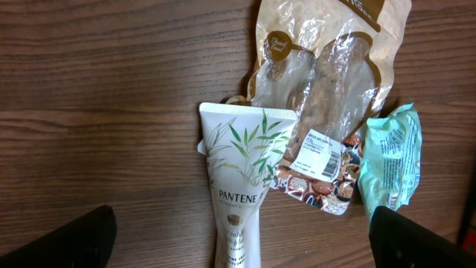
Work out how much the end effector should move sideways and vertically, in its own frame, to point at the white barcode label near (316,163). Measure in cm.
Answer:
Move the gripper 7.0 centimeters to the right and 4.8 centimeters down.
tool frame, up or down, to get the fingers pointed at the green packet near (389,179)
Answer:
In gripper coordinates, pointing straight at the green packet near (389,179) requires the gripper to move down.
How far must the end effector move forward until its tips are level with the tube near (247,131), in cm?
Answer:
It's 11.0 centimeters.
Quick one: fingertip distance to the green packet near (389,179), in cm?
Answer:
About 20.9 centimeters from the green packet near (389,179).
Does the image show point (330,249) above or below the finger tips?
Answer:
Point (330,249) appears below the finger tips in the image.
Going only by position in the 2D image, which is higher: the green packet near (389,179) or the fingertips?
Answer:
In the 2D image, the green packet near (389,179) appears higher than the fingertips.
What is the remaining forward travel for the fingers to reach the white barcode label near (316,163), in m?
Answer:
Still 0.113 meters.
